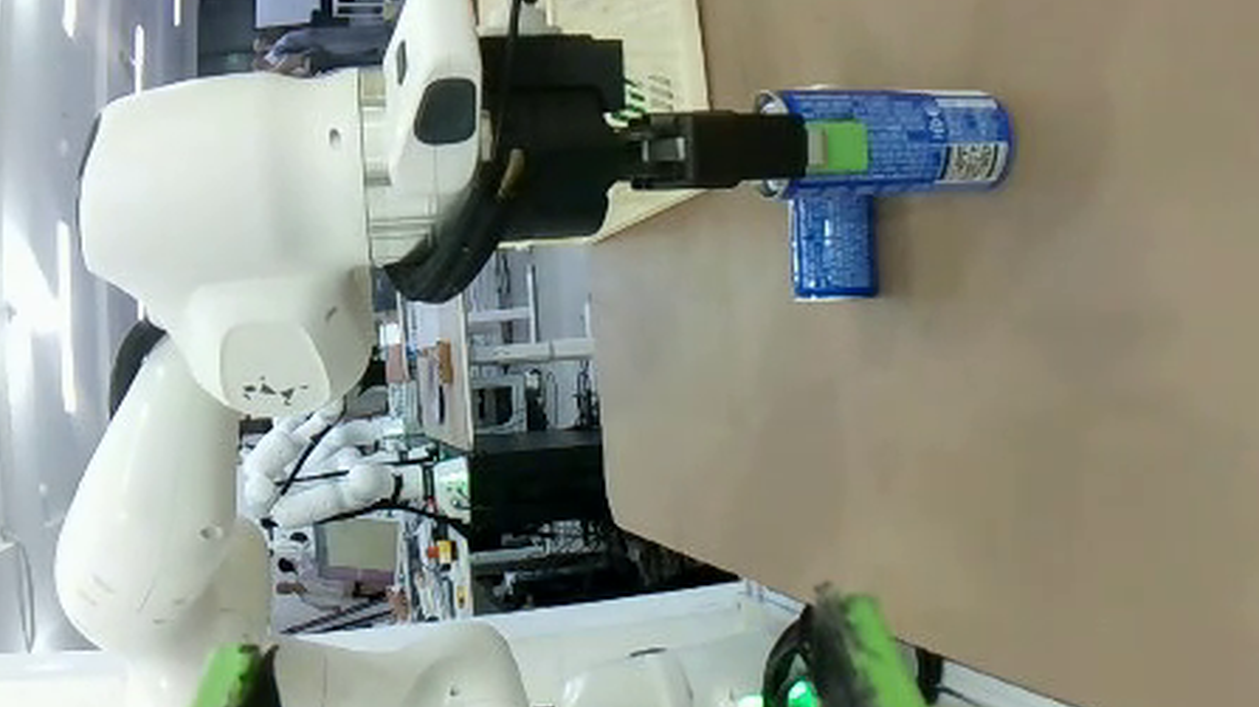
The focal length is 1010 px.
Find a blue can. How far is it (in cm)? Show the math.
Location: (849, 260)
Edge pixels: (793, 243), (874, 240)
Size in the image = sqrt((874 - 793)**2 + (243 - 240)**2) = 81 px
Actual size ~ 5.1 cm
Distance from the camera = focal length * actual size / size in the image = 1010 * 5.1 / 81 = 63.6 cm
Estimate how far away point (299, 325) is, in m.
0.434
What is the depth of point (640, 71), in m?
0.821
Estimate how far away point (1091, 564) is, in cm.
44.5
